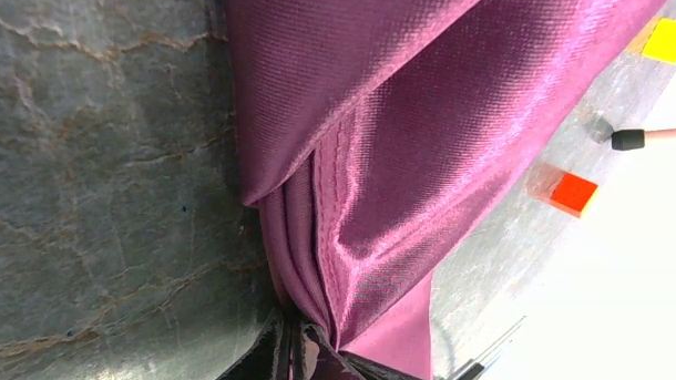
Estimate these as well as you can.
Please report the distance between the lens and the yellow cube. Report lengths in inches. Format: JSON Answer: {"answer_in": 13.4}
Along the approach direction, how far is the small orange block seen at (x=574, y=192) past the fingertips (inches)? Format: JSON Answer: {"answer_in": 7.7}
Is the small orange block seen at (x=574, y=192) to your left, gripper-wise? Format: JSON Answer: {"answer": false}
In which lateral direction, left or right, does the yellow cube sit relative to the gripper? Format: JSON Answer: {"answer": "right"}
